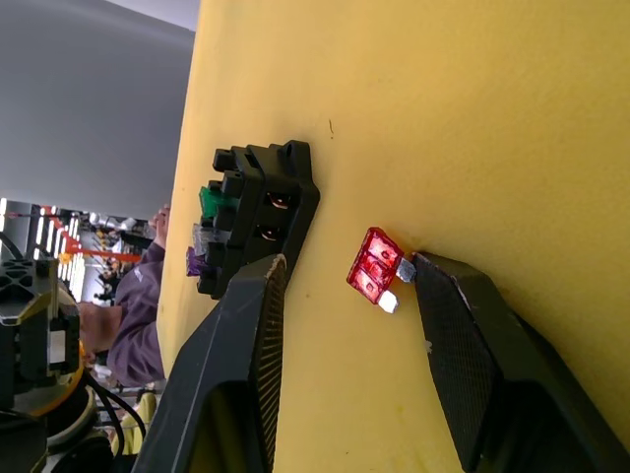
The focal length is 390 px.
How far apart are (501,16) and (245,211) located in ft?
0.327

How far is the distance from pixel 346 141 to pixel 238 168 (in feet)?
0.138

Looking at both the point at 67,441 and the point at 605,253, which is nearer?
the point at 605,253

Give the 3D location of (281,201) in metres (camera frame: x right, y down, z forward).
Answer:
(-0.014, -0.013, 0.150)

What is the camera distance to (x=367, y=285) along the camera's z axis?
0.108 metres

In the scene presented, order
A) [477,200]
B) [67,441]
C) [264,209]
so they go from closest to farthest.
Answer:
[477,200], [264,209], [67,441]

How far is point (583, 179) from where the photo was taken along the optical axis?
64 mm

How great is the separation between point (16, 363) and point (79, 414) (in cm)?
18.3

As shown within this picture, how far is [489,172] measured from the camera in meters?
0.080

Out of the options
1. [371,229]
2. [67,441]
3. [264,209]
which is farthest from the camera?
[67,441]

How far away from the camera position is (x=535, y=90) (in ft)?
0.235

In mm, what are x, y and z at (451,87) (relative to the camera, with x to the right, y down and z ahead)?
(32, -35, 90)

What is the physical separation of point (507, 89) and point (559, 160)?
0.019 metres

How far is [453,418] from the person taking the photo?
2.92 inches

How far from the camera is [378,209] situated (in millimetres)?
114

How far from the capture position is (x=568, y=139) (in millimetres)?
66

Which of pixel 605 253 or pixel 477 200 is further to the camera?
pixel 477 200

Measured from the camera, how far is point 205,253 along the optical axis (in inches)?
5.81

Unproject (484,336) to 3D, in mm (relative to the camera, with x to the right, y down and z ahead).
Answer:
(27, 17, 62)

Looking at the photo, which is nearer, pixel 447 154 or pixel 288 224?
pixel 447 154

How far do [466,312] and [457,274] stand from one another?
0.034 ft

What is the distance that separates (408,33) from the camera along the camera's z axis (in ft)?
0.346

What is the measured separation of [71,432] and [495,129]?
39.0 centimetres
